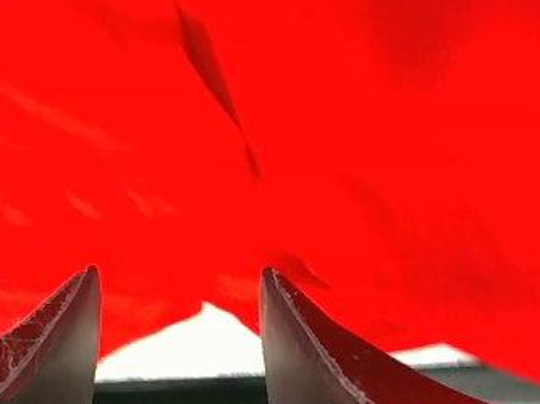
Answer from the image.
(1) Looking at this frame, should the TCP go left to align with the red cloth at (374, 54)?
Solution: no
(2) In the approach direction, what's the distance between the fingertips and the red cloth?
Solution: 0.071 m
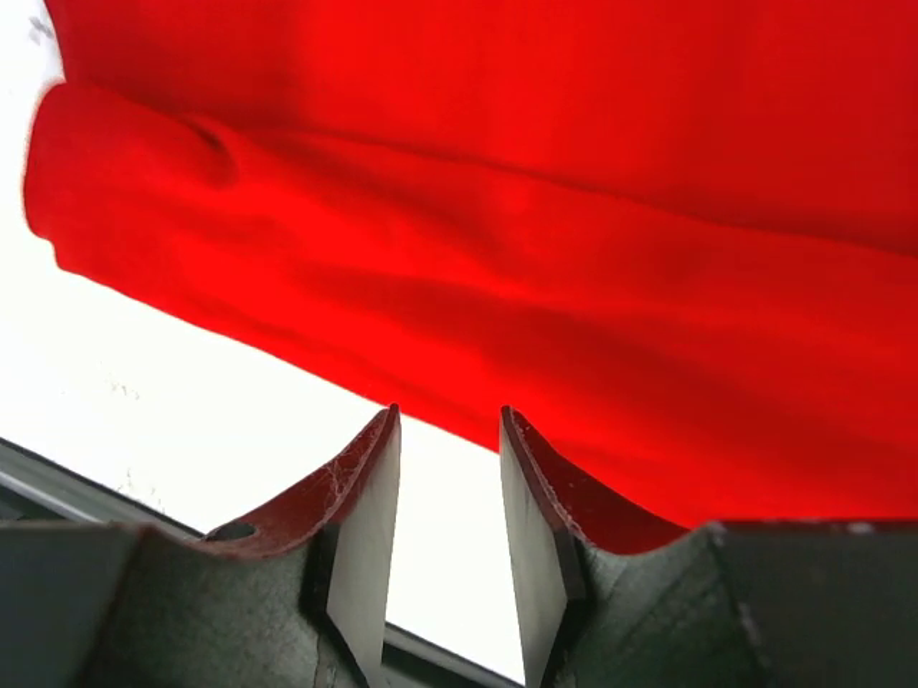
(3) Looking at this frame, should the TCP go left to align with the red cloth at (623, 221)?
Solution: no
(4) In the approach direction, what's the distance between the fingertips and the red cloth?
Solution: 0.049 m
